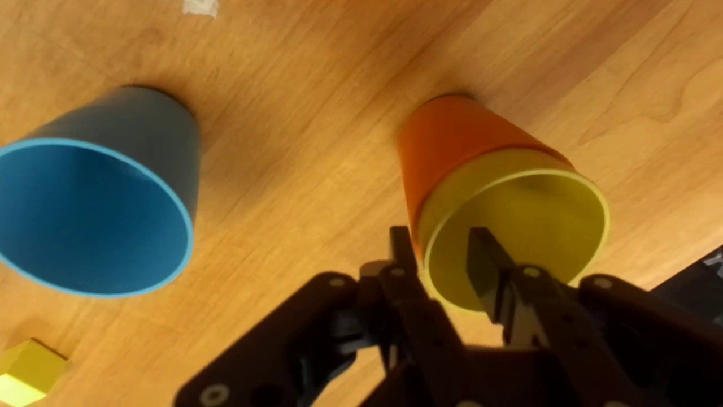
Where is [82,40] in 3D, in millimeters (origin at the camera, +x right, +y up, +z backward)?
(-134, 79, -198)

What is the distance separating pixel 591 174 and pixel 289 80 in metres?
0.210

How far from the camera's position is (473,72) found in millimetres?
231

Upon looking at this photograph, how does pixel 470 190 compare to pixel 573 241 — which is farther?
pixel 573 241

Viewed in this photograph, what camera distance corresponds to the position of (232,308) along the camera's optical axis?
0.317 metres

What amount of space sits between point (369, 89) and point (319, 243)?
0.375ft

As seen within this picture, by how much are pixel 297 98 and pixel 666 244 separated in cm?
31.3

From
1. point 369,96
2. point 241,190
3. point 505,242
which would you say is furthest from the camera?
point 241,190

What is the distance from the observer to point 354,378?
0.391m

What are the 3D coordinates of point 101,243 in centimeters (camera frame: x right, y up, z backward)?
(-12.5, -1.8, -19.9)

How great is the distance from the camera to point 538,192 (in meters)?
0.202

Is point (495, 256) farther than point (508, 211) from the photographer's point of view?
No

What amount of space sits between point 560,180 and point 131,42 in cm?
21.0

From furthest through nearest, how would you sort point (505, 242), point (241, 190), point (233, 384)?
point (241, 190), point (505, 242), point (233, 384)

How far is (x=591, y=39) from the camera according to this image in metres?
0.229

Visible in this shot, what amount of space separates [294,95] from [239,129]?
37 millimetres

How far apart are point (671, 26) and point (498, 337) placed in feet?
0.888

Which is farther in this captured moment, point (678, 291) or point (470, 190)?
point (678, 291)

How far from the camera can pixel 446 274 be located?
188 mm

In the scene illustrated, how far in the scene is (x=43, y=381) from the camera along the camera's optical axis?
0.305 m

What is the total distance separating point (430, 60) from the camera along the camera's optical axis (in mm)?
225

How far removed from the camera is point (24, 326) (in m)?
0.300

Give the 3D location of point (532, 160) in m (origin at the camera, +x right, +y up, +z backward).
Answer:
(0.062, 0.017, -0.152)
